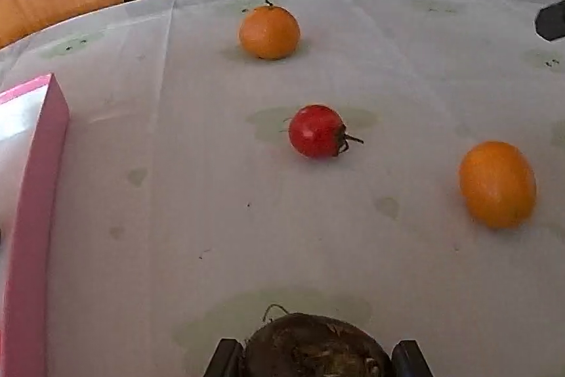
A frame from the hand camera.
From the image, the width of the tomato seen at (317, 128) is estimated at 1 inch.
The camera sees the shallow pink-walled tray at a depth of 8 inches.
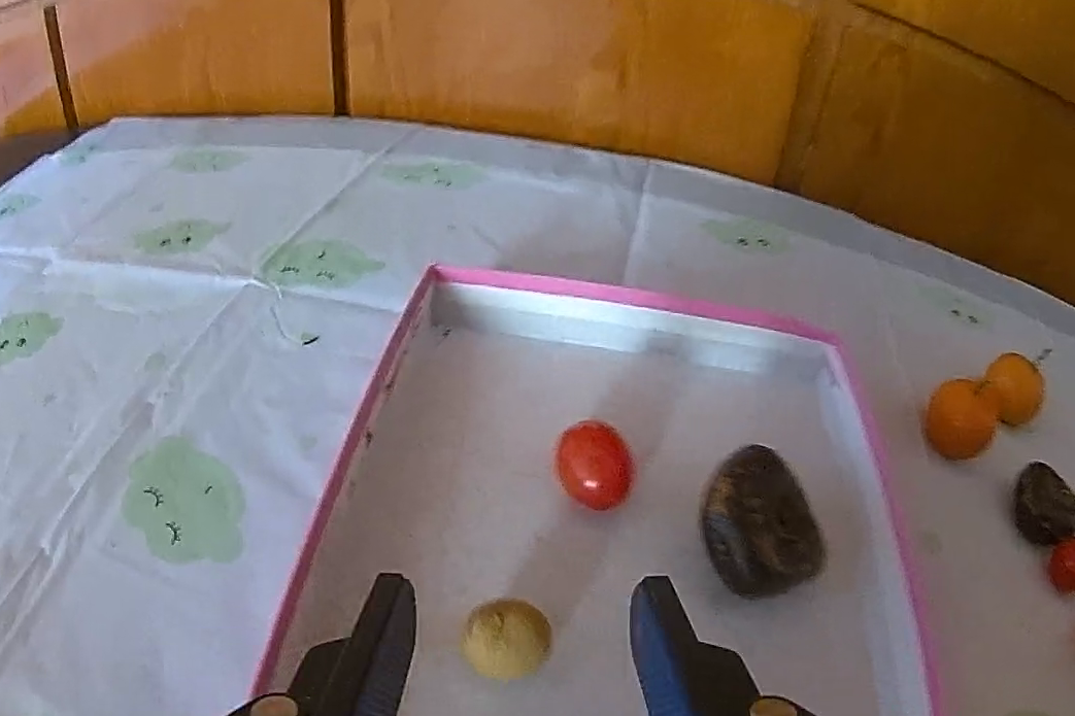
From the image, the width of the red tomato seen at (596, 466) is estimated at 1 inch.
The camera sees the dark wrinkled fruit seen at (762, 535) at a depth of 7 inches.
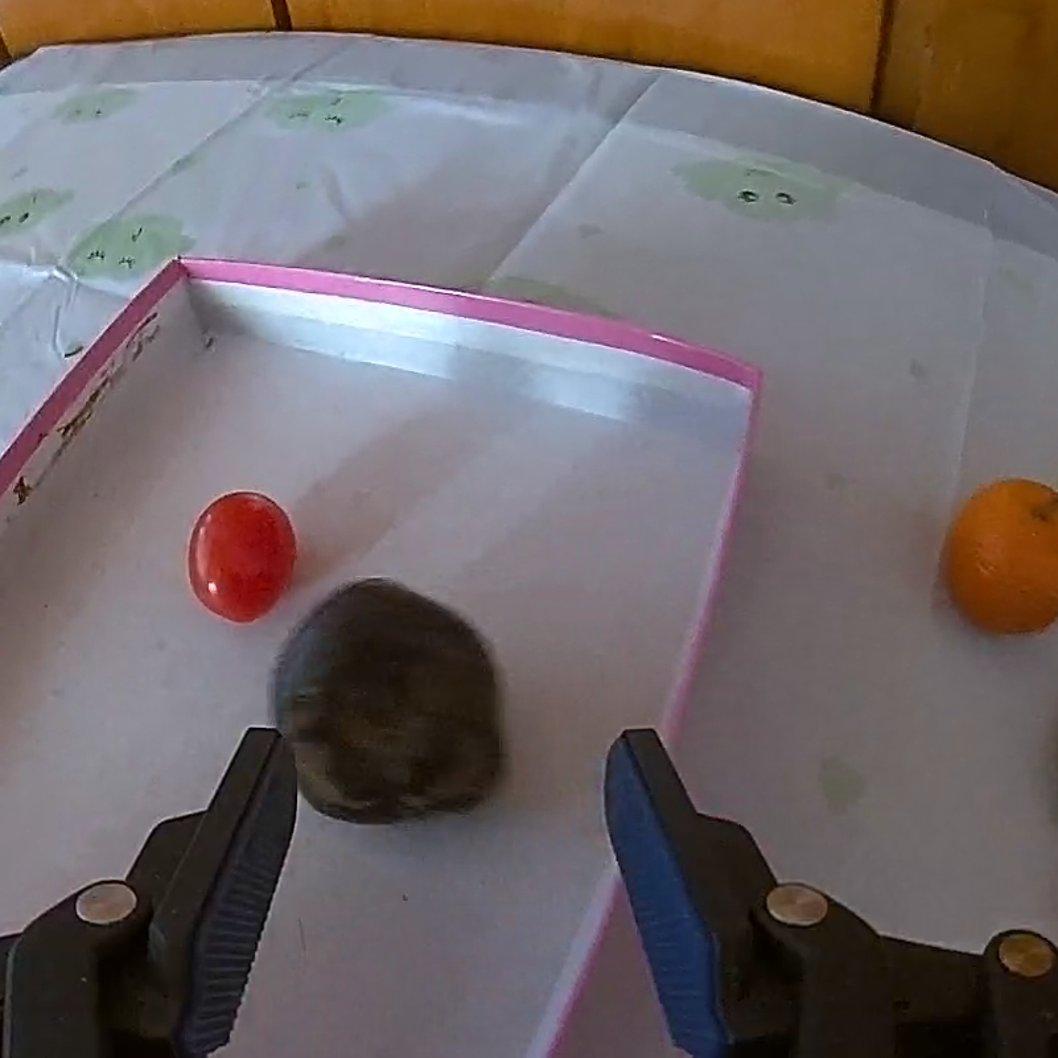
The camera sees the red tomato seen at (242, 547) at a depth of 7 inches.
